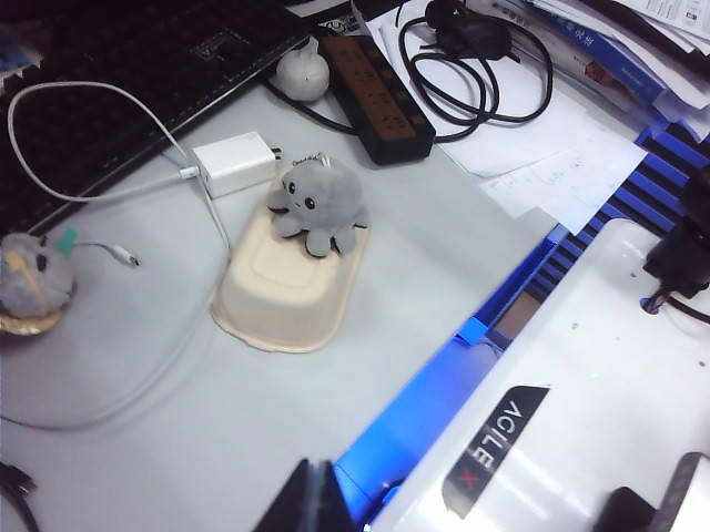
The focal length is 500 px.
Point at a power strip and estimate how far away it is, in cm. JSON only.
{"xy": [393, 128], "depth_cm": 53.8}
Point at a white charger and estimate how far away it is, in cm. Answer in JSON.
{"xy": [235, 163], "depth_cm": 47.7}
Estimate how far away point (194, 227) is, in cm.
46.4
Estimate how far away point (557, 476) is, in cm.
38.8
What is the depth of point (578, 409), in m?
0.424
